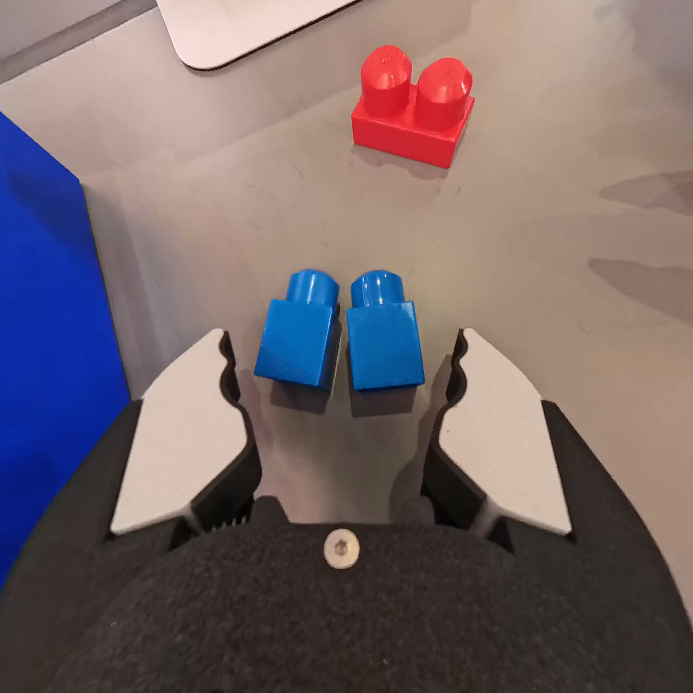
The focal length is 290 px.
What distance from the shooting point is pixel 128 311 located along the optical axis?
18.5 cm

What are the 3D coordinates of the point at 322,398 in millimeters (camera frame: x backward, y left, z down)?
(-159, 13, 29)

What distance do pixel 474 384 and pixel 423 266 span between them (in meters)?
0.096

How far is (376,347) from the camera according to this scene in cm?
12.9

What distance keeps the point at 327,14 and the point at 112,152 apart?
18.4 centimetres

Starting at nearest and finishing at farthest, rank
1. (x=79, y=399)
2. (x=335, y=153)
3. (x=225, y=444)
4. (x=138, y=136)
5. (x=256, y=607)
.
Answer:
(x=256, y=607) < (x=225, y=444) < (x=79, y=399) < (x=335, y=153) < (x=138, y=136)

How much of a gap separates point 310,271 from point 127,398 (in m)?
0.130

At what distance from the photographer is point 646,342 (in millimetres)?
145

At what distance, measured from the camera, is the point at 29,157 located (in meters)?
0.167

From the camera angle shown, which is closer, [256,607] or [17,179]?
[256,607]

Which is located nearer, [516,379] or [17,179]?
[516,379]

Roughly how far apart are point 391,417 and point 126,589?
0.400ft

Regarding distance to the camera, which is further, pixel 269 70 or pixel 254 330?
pixel 269 70

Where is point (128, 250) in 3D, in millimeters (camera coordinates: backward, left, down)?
(-193, 145, -64)

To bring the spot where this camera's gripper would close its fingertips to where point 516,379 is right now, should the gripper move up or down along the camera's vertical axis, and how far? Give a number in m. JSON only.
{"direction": "down", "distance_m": 0.020}

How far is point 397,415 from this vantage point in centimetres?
15.3

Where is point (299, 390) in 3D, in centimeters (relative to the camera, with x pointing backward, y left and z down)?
(-16.2, 2.6, 2.5)

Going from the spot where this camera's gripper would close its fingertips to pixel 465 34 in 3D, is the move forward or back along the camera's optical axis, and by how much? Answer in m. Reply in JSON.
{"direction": "forward", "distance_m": 0.050}

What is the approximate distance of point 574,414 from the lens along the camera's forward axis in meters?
0.142

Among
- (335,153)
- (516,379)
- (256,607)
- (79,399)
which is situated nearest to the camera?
(256,607)

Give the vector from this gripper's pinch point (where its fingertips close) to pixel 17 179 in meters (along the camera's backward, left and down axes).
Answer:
(-0.010, 0.172, -0.078)

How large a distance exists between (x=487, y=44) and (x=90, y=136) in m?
0.286

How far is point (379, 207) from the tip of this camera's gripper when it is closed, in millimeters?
85

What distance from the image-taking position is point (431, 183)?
0.176m

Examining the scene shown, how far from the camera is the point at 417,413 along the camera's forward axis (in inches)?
5.98

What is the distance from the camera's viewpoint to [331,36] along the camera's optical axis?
0.206m
